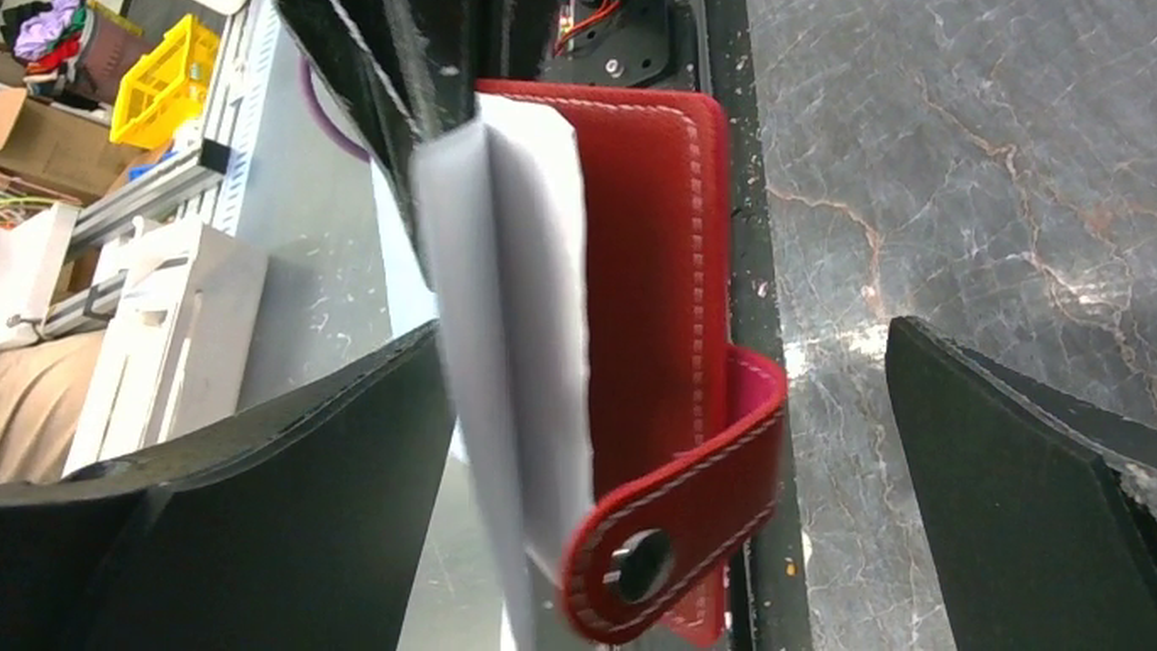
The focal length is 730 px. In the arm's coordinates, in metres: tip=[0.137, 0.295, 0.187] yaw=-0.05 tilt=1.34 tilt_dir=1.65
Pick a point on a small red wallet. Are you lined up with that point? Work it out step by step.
Small red wallet: pixel (685, 393)
Where the gripper would land, going straight down: (674, 331)
Error right in the picture ≈ 0.015 m
Error up in the picture ≈ -0.018 m
Picture right, in the arm's axes = (cos(yaw), sin(yaw)) = (cos(-0.05), sin(-0.05)) = (0.999, -0.050)
Picture up, in the arm's axes = (-sin(yaw), cos(yaw)) = (0.050, 0.999)
Move = error right * picture right + error up * picture up = 0.015 * (0.999, -0.050) + (-0.018) * (0.050, 0.999) = (0.014, -0.019) m
Target = tip + move = (0.137, 0.295) + (0.014, -0.019) = (0.151, 0.276) m
Distance to move = sqrt(0.014^2 + (-0.019)^2) = 0.024 m
Lined up (within 0.02 m)? 0.024 >= 0.02, so no
